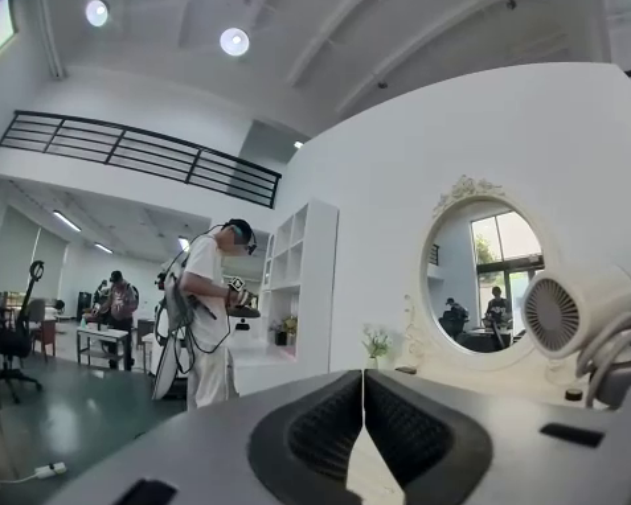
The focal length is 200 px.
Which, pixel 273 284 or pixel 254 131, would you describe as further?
pixel 254 131

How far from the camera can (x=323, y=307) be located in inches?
52.56

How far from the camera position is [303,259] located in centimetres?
136.1

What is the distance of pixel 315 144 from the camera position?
265.8 centimetres

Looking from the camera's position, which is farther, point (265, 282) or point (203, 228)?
point (203, 228)

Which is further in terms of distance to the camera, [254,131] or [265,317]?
[254,131]

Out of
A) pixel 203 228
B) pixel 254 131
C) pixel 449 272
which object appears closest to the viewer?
pixel 449 272

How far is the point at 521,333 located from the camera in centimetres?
36.8

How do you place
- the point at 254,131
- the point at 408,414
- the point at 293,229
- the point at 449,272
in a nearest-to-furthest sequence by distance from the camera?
the point at 408,414 → the point at 449,272 → the point at 293,229 → the point at 254,131

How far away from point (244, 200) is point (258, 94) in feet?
8.505

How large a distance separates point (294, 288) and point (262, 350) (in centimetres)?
53.4

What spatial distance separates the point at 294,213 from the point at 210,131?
140.90 inches

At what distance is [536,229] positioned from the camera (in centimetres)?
37.1

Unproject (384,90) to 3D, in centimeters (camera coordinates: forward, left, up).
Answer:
(341.7, -125.9, 345.9)

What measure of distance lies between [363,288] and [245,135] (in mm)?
4509

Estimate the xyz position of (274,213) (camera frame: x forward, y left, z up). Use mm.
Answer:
(3734, 765, 721)

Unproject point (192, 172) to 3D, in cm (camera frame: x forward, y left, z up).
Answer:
(333.9, 222.6, 142.4)

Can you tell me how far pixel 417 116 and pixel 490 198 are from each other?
78.8 cm

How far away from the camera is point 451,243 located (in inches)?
26.69

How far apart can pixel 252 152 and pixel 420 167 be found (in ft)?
13.794

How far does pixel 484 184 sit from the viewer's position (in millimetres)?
542

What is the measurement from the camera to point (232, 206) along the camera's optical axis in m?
3.524

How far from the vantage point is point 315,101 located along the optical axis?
4.506 metres
